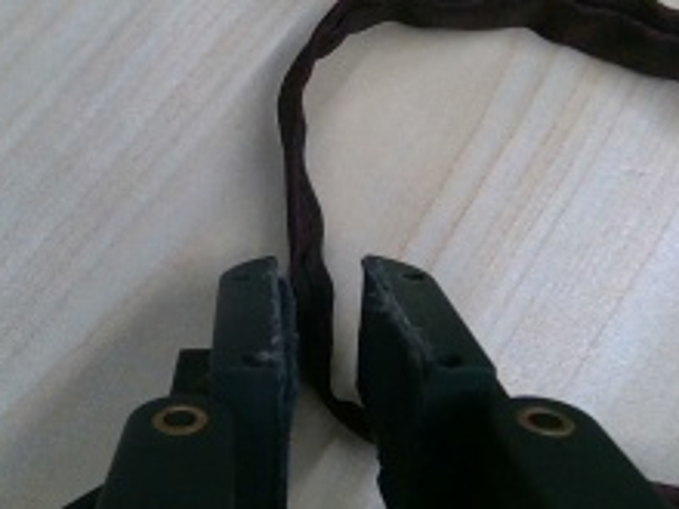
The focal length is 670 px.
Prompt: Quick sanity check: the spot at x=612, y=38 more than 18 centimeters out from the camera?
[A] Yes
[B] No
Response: B

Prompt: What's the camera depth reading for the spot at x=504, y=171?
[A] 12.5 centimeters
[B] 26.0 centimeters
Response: A

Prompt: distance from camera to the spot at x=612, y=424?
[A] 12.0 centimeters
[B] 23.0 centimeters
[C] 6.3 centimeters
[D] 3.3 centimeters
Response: A

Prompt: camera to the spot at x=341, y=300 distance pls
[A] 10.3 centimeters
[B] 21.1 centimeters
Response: A

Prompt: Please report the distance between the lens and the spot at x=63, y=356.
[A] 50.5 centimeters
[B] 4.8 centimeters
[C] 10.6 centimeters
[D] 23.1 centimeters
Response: C

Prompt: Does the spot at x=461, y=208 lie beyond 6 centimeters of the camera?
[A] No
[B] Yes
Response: B

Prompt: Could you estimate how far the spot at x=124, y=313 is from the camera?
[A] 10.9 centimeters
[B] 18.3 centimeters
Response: A

